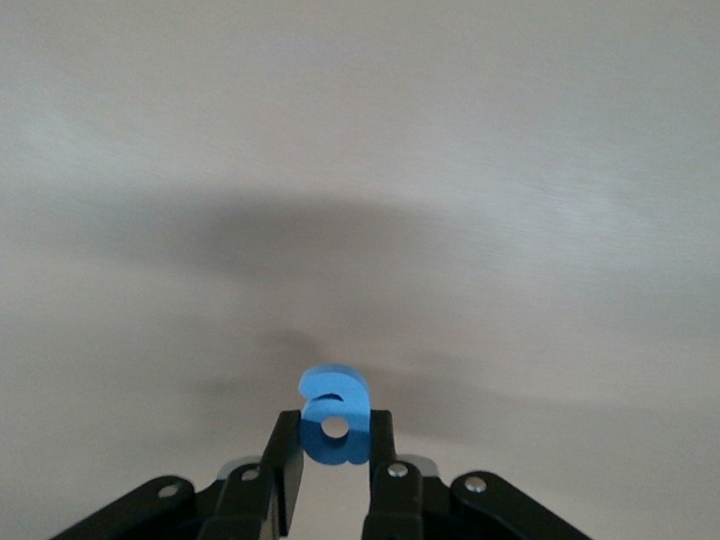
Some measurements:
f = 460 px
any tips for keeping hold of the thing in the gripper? keep steady pressure from both sides
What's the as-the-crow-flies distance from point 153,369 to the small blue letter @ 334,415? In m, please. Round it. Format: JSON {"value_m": 0.12}
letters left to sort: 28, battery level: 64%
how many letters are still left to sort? 28 letters
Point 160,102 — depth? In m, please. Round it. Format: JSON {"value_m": 0.20}
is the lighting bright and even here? no, it's dim with soft shadows
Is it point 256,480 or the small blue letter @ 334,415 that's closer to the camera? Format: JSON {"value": "point 256,480"}
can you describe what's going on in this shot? a black two-fingered gripper is holding a blue letter that looks like a lowercase a. behind it is a plain greyish surface with soft shadows and some faint shiny patches. nothing else is on the surface.
